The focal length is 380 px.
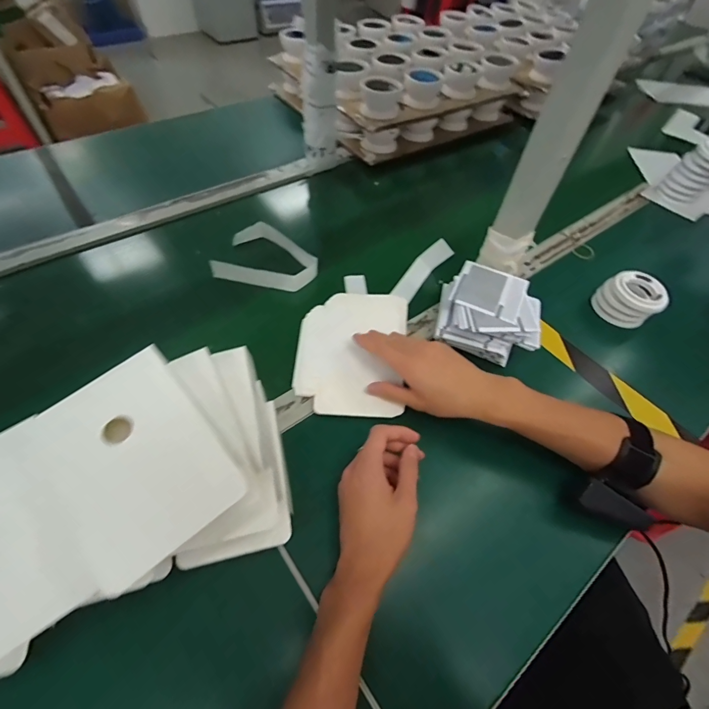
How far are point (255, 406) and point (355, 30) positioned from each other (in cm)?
103.8

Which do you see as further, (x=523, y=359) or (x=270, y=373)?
(x=523, y=359)

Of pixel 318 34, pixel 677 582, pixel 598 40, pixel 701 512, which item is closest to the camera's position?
pixel 598 40

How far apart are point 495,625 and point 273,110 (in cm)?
143.5

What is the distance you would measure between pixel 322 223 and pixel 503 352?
0.55m

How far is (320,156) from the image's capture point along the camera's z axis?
2.419 ft

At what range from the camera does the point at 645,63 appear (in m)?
1.34

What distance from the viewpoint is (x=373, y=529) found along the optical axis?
319 mm

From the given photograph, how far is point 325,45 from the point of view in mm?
605

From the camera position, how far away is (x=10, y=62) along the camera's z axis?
6.204 ft

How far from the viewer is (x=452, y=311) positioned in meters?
0.49

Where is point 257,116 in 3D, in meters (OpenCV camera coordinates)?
(-0.318, -0.776, 1.238)

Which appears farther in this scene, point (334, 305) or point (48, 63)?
point (48, 63)

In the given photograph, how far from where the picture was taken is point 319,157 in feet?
2.43

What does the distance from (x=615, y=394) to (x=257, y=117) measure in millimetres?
1296

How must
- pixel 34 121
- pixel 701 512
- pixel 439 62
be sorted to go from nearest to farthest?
pixel 701 512
pixel 439 62
pixel 34 121

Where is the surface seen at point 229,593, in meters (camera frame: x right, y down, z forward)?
(-0.211, 0.402, 0.638)

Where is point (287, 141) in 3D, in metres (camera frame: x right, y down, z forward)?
(-0.234, -0.738, 1.312)

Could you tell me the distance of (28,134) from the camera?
1.97m

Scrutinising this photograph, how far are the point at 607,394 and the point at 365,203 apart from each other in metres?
0.62

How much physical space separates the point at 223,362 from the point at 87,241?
1.391 feet

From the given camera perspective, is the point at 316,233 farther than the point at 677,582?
No

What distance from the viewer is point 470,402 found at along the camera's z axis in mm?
397
